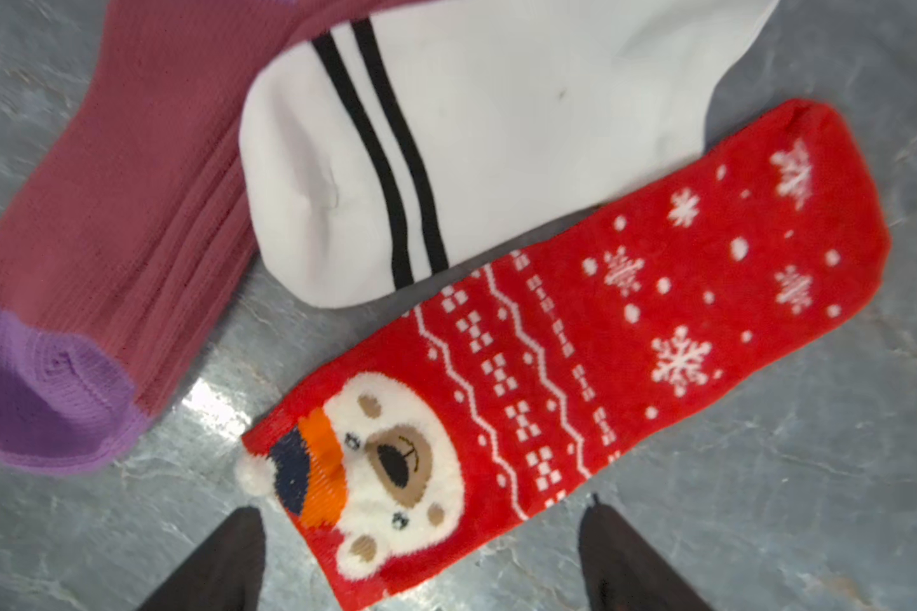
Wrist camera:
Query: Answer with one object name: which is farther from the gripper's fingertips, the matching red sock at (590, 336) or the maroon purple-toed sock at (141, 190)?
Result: the maroon purple-toed sock
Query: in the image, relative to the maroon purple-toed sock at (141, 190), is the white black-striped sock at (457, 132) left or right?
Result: right
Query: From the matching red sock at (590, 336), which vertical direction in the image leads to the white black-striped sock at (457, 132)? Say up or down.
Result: up
